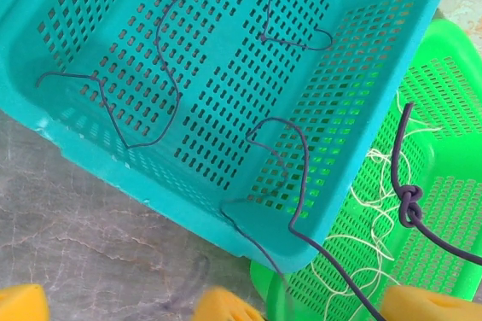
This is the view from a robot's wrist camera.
I'd like the distance from the camera to the teal basket seen at <78, 21>. -> approximately 9.3in
Please give the three-axis offset from the jaws to the green basket seen at <445, 82>. -> 10.6in right, 0.1in up, 13.0in forward
Does pointing the jaws straight at the teal basket seen at <78, 21> require an upward or a downward shift in the gripper camera image? -> up
For the next grasp on the teal basket seen at <78, 21>, shift left or shift right? -> left
